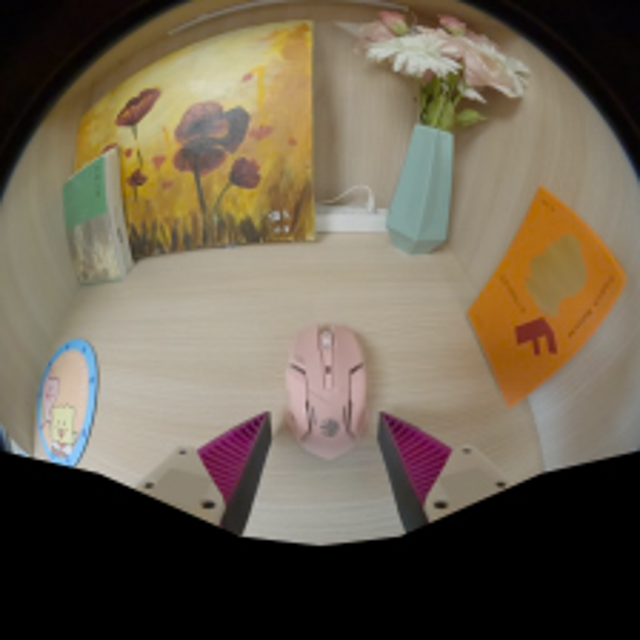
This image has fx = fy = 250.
[request] Quick one: depth of the spot at pixel [290, 167]? Report lengths in cm. Return JSON.
[reply] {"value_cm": 28.9}
[request] Need depth of the spot at pixel [210, 127] from the camera. Report lengths in cm. Return JSON.
[reply] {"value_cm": 24.0}
[request] Would you say the spot at pixel [218, 298] or the spot at pixel [298, 241] is farther from the camera? Return JSON.
[reply] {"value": "spot at pixel [298, 241]"}
[request] Along the viewing direction, how far away is the spot at pixel [155, 304]? Report lengths in cm. Return JSON.
[reply] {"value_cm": 28.9}
[request] So how far away from us is the spot at pixel [244, 301] in this picture? Report lengths in cm. Return JSON.
[reply] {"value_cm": 29.2}
[request] Let me know the depth of the spot at pixel [518, 298]. Report lengths in cm. Return JSON.
[reply] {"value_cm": 18.8}
[request] How far would I have to move to get from the spot at pixel [298, 241] to the spot at pixel [155, 304] in a straight line? Report lengths in cm. Return JSON.
[reply] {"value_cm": 23.1}
